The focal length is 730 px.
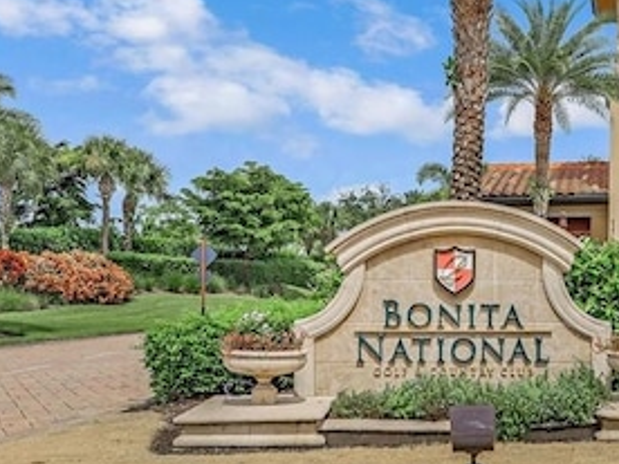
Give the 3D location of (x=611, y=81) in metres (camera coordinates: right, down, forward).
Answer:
(9.61, -4.83, 22.34)

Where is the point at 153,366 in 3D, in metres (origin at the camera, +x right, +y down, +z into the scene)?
(-2.09, 1.90, 10.78)

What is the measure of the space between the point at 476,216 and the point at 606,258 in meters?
2.19

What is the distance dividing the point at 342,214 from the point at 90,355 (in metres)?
53.9

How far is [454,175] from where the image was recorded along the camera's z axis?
37.6ft

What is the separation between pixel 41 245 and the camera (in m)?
51.0

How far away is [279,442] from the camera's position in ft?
26.6

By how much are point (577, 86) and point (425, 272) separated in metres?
16.1

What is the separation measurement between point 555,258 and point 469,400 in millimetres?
2148

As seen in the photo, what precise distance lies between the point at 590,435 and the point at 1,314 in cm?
3195

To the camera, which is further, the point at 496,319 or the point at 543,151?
the point at 543,151

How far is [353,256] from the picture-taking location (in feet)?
31.0

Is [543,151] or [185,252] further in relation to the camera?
[185,252]

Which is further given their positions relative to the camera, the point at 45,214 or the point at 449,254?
the point at 45,214

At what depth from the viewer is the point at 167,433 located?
9000 millimetres

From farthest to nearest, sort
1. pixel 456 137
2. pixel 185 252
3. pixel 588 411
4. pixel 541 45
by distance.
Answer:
1. pixel 185 252
2. pixel 541 45
3. pixel 456 137
4. pixel 588 411

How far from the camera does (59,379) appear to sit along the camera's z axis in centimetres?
1545

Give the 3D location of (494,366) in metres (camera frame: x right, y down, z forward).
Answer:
(2.37, 1.72, 9.05)

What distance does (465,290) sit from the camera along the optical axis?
9.13 meters

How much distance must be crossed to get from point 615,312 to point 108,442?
6.59m

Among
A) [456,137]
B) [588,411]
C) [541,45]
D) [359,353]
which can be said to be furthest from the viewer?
[541,45]

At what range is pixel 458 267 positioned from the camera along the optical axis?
30.0 ft

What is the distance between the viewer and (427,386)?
8.88 m
